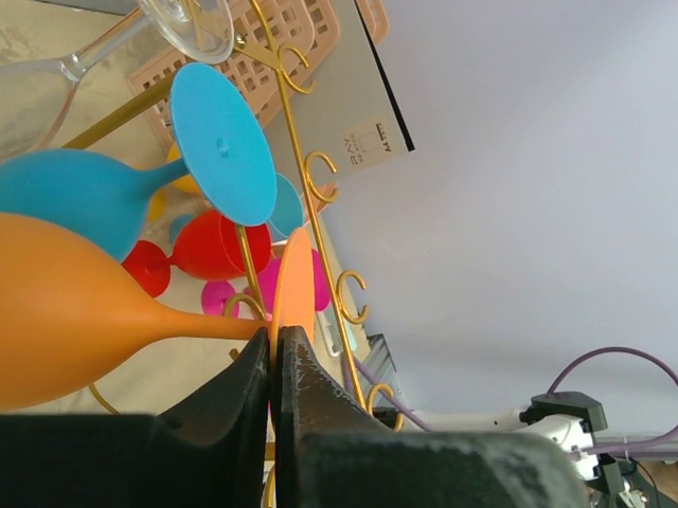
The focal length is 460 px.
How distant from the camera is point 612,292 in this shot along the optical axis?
2.724 feet

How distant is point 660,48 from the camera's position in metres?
0.703

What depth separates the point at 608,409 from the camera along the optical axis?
892 mm

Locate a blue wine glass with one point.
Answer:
(64, 191)

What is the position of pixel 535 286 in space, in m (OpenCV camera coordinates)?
(0.368, 0.061, 0.881)

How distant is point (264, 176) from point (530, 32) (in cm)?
71.6

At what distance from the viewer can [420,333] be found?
1.013m

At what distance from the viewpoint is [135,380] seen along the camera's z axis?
501 mm

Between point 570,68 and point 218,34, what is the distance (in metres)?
0.709

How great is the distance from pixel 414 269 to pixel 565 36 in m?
0.483

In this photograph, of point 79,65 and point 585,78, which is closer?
point 79,65

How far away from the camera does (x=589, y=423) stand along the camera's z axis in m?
0.518

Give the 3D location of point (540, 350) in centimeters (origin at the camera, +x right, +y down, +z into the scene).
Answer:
(39.4, 19.0, 91.5)

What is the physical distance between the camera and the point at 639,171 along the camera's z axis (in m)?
0.759

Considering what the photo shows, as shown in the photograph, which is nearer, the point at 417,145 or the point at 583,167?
the point at 583,167

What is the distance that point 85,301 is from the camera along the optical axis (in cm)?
13.8

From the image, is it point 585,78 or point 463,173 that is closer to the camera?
point 585,78

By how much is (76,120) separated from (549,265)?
796 millimetres
